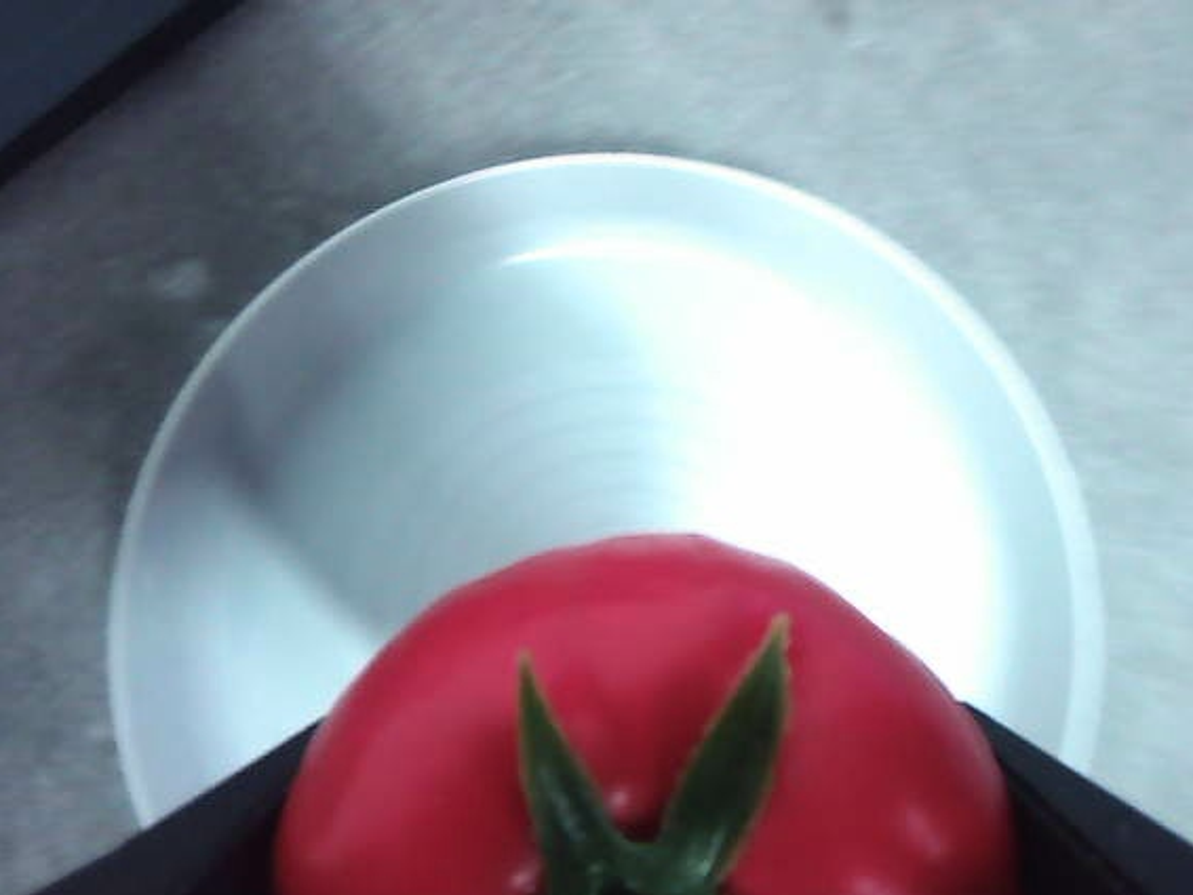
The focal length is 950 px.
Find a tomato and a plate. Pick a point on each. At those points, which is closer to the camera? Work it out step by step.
Tomato: at (658, 809), depth ≈ 8.8 cm
Plate: at (281, 422), depth ≈ 18.2 cm
Depths: 8.8 < 18.2
Closer: tomato
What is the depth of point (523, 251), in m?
0.188
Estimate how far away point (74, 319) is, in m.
0.186
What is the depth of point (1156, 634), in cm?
21.9
